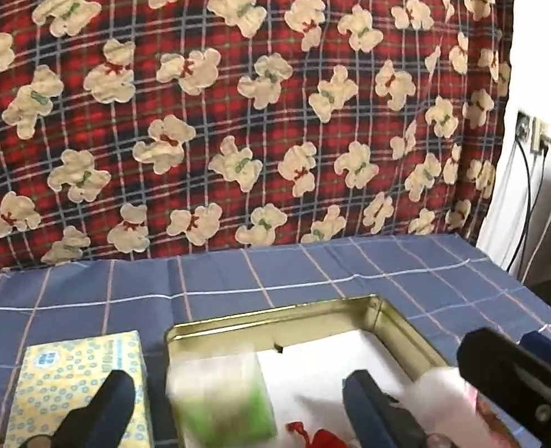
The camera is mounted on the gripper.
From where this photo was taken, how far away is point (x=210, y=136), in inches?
16.0 in

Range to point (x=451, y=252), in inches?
21.4 in

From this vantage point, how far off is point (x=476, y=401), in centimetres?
18.1 cm

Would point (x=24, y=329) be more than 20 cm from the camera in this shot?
yes

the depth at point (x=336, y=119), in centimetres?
46.9 cm

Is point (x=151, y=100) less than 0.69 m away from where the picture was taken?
yes

